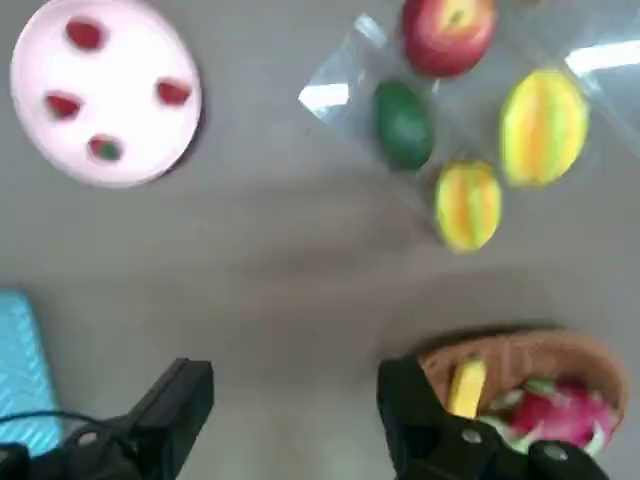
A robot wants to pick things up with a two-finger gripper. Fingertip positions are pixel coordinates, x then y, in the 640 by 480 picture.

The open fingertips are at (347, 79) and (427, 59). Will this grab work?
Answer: No

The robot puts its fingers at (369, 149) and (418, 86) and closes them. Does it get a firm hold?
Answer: Yes

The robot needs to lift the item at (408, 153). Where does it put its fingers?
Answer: [[368, 139], [431, 112]]

